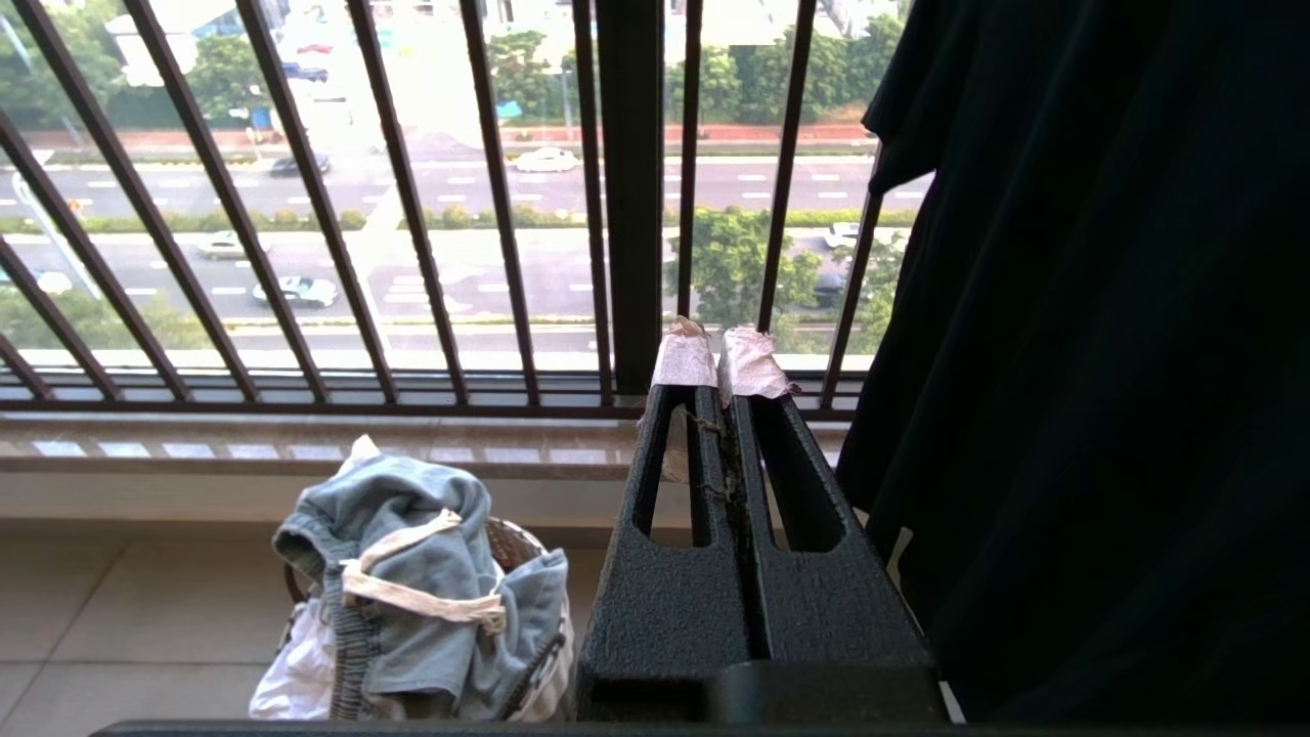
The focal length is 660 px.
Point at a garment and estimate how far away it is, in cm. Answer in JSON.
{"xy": [425, 666], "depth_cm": 75.6}
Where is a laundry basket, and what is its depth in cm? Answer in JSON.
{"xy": [538, 702], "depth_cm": 80.9}
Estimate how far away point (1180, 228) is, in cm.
32.7
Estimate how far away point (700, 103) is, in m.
0.830
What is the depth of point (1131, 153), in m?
0.347
